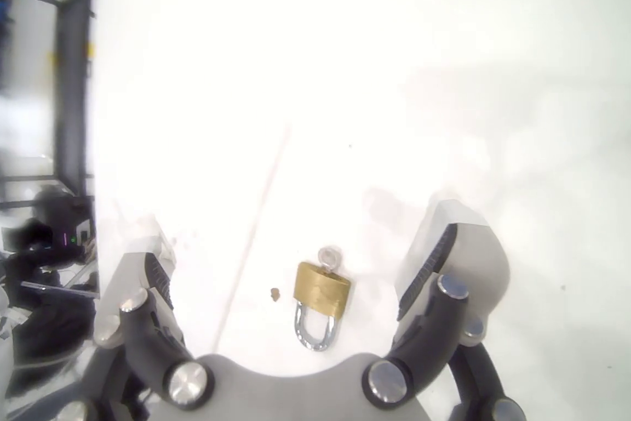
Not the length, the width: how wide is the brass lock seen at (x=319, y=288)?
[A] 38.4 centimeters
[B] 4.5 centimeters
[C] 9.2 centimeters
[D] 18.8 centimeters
[B]
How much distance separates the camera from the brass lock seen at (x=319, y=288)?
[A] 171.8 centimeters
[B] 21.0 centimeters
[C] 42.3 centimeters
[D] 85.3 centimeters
[B]
